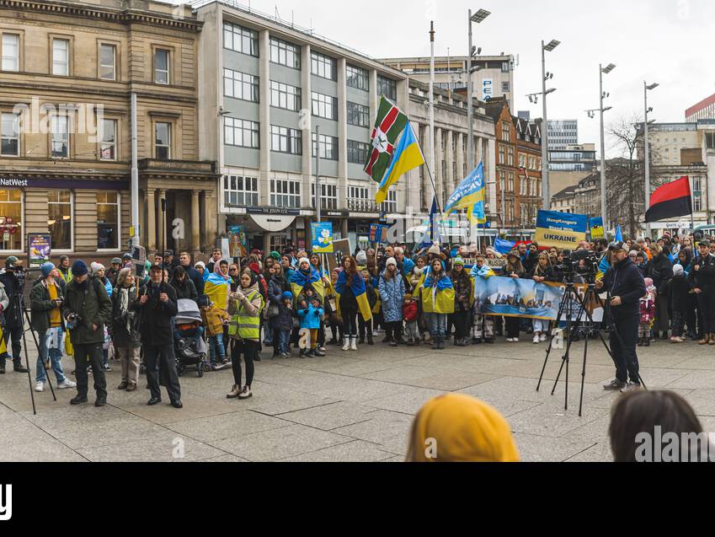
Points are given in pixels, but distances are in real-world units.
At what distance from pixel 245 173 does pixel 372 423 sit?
44.0 m

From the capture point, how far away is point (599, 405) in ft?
27.6

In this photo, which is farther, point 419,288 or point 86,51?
point 86,51

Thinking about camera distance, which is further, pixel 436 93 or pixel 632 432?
pixel 436 93

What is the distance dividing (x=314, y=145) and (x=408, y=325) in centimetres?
4155

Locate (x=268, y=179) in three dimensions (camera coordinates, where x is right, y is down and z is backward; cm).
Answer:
(-626, -628, -5126)

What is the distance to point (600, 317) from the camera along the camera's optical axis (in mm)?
14534

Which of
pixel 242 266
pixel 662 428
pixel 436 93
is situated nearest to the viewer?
pixel 662 428

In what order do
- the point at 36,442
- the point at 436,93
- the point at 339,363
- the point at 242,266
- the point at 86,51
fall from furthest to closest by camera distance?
the point at 436,93 → the point at 86,51 → the point at 242,266 → the point at 339,363 → the point at 36,442

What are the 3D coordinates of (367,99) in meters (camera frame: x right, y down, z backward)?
(0.92, -14.51, -61.31)

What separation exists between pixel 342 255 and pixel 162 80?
34.3 m

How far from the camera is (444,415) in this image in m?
2.48

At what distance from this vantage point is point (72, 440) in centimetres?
793

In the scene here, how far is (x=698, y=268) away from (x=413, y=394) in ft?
23.2

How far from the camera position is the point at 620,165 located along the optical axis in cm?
5889

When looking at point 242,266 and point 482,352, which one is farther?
point 242,266

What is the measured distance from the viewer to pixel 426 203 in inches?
2664

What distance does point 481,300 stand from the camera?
49.5ft

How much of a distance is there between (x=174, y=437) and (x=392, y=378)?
4004 millimetres

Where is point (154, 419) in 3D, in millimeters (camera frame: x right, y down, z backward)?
(-2443, 1830, -8909)

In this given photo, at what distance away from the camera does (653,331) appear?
46.9 feet

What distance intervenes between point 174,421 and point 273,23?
46.7 meters

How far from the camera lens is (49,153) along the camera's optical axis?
44.4 metres
